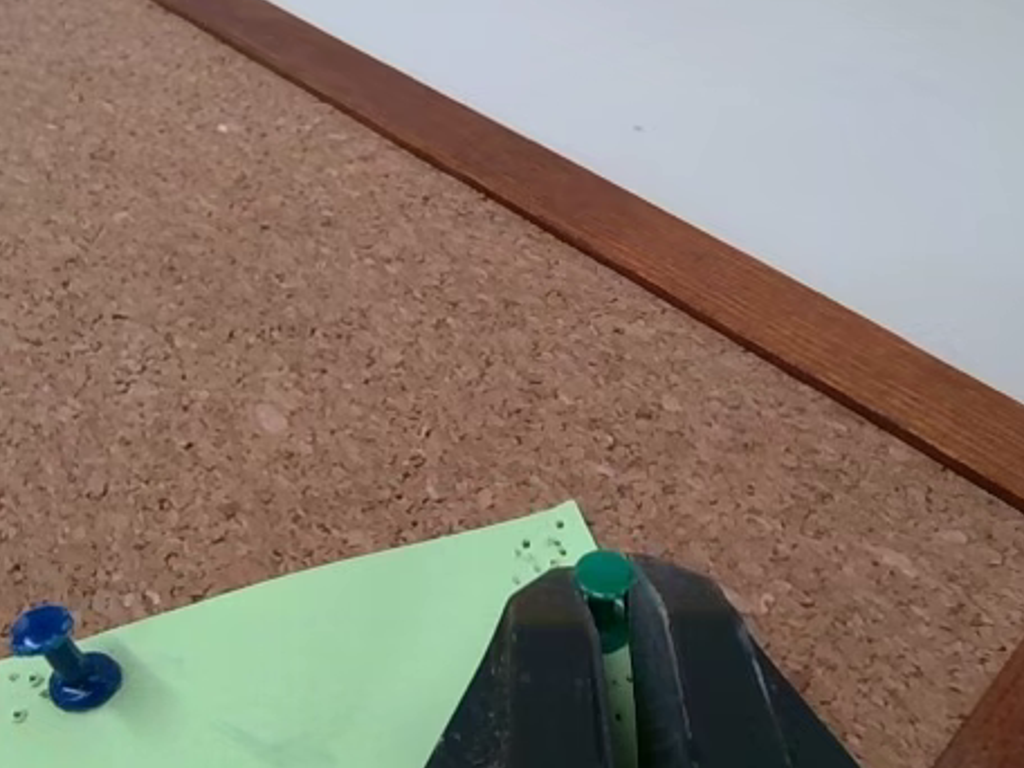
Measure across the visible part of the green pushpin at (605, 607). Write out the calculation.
True span ~ 1.1 cm
Opposite edges: (605, 551), (605, 652)
Apparent span = 652 - 551 = 101 px
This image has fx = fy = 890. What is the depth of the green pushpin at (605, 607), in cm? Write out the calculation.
Distance = focal length * true span / apparent span = 890 * 1.1 / 101 = 9.7 cm
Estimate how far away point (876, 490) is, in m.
0.121
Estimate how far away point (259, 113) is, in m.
0.181
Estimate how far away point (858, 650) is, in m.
0.105
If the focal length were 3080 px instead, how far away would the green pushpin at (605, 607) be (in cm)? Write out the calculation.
Distance = focal length * true span / apparent span = 3080 * 1.1 / 101 = 33.5 cm
